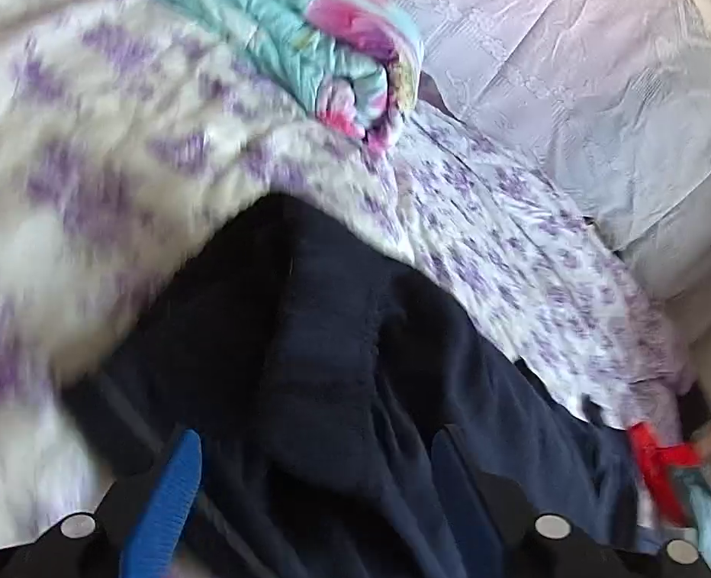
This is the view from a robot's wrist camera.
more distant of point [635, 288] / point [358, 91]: point [635, 288]
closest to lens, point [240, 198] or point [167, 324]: point [167, 324]
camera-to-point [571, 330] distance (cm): 76.5
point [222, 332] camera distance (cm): 16.5
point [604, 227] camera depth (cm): 91.5
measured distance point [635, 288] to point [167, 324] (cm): 108.5
